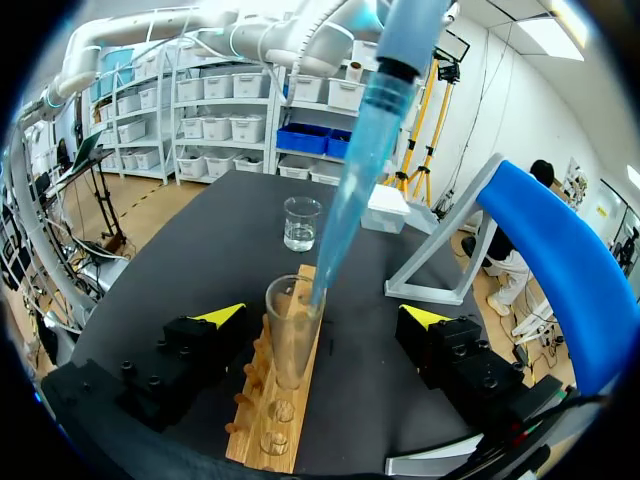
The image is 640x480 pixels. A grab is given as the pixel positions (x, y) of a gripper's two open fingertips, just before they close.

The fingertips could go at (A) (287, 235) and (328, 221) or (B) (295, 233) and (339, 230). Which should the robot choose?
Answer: A

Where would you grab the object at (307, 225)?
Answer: [[277, 217], [324, 222]]

